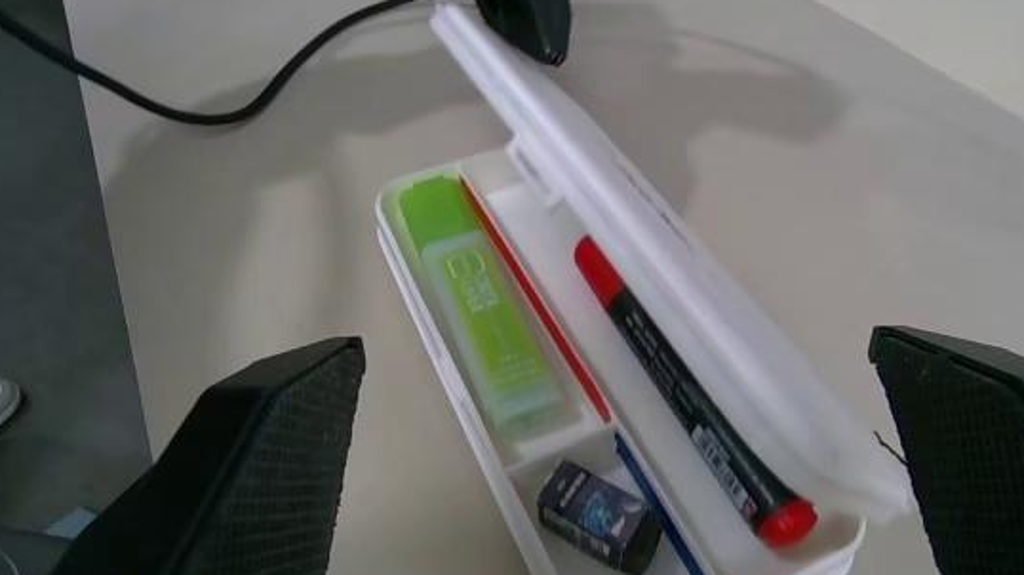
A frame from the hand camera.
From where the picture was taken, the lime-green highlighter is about nine inches away.
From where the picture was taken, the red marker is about eight inches away.
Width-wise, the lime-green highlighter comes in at one inch.
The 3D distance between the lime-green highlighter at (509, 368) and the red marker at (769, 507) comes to three inches.
